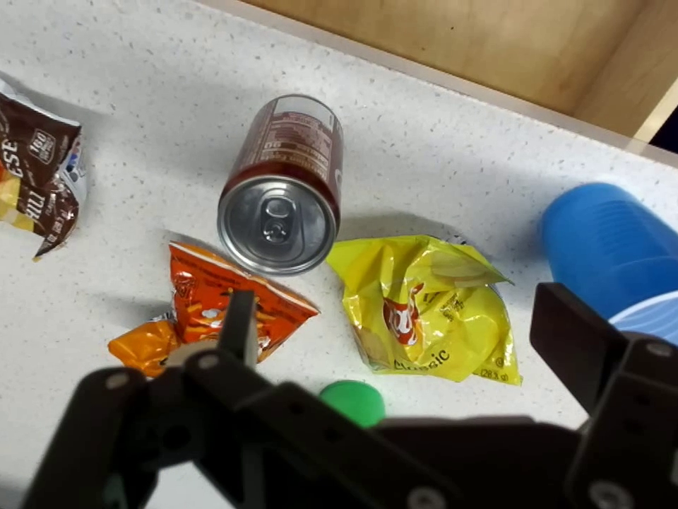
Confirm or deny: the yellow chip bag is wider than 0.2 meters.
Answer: no
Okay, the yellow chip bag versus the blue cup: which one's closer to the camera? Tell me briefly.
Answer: The blue cup is nearer the lens.
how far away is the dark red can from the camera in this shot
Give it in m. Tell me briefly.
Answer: Maybe 0.230 meters.
